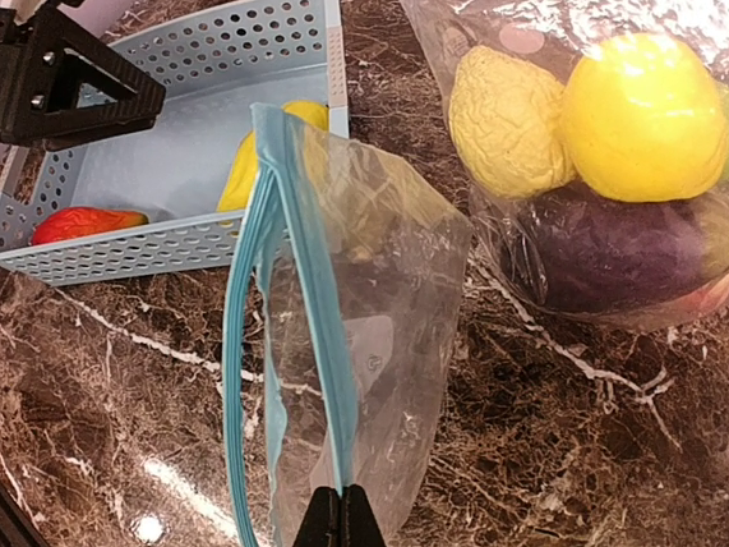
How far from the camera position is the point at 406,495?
0.233 metres

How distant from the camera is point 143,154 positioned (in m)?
0.357

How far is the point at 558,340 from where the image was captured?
0.843 ft

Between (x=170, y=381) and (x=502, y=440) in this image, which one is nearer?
(x=502, y=440)

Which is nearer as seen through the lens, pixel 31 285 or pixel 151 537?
pixel 151 537

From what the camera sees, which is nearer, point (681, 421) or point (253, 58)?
point (681, 421)

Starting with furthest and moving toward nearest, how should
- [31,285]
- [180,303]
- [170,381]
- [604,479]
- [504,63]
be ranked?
[31,285]
[180,303]
[170,381]
[604,479]
[504,63]

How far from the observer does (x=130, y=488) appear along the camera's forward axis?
0.827 feet

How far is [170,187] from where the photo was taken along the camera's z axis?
337 millimetres

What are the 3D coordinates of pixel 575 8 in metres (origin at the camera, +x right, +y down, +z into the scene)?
(0.077, -0.095, 0.125)

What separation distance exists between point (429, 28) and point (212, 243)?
174 millimetres

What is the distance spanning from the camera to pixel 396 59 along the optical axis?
0.360m

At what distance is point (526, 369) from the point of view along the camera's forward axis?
254 mm

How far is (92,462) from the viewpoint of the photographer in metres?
0.261

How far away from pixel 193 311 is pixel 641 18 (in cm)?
30.8

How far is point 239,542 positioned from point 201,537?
1.10 inches

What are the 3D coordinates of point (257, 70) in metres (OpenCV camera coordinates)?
(-0.096, -0.185, 0.362)

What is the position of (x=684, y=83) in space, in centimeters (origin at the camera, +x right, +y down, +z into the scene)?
(11.9, -7.0, 12.2)

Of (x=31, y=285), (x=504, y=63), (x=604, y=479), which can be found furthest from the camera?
(x=31, y=285)

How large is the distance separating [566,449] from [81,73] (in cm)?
34.0

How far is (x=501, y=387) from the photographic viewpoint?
252 millimetres

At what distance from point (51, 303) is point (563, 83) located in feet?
1.357

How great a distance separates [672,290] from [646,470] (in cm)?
12.9
